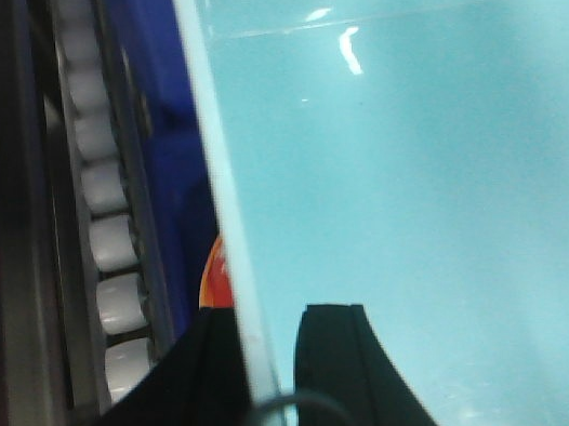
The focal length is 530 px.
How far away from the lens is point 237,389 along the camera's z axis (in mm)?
85

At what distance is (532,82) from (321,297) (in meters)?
0.129

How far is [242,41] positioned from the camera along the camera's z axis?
22.7cm

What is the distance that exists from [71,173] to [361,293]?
211 mm

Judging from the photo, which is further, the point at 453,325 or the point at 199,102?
the point at 453,325

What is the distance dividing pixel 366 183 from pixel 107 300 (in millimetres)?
167

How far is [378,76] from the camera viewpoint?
22.6cm

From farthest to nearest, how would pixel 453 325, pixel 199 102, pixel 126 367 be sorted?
pixel 126 367
pixel 453 325
pixel 199 102

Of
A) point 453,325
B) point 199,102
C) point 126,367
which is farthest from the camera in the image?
point 126,367

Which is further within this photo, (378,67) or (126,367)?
(126,367)

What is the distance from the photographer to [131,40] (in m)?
0.361

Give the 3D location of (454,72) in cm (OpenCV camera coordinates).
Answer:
(7.3, -6.0, 22.9)

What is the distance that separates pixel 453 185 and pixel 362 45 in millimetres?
71

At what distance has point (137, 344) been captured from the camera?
29.4 centimetres

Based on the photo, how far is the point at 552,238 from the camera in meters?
0.214

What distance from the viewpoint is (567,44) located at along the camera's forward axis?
0.767 ft

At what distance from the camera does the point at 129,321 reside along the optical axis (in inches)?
11.79

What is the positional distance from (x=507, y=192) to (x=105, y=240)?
0.214 meters

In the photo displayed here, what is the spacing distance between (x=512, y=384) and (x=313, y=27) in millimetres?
161

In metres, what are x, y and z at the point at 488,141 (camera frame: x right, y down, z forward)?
(0.084, -0.030, 0.222)

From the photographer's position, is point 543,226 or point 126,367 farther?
point 126,367

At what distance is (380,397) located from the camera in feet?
0.261

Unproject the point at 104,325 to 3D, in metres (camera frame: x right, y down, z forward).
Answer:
(-0.100, 0.063, 0.298)
